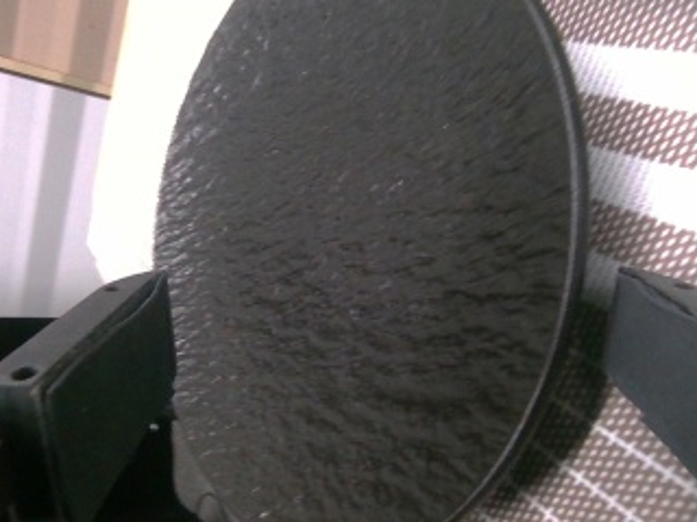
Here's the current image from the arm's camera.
viewer distance to the plate located at (369, 262):
151 mm
camera depth of the spot at (449, 373):
120 mm
camera depth of the spot at (449, 481):
111 mm
measured distance the plate located at (369, 262) to the spot at (75, 157):
1341 mm
distance camera to the spot at (656, 407):
77 mm
deeper object, the spot at (412, 486) vs the spot at (319, 214):
the spot at (319, 214)
lens-to-spot at (153, 279) distance:
91 mm
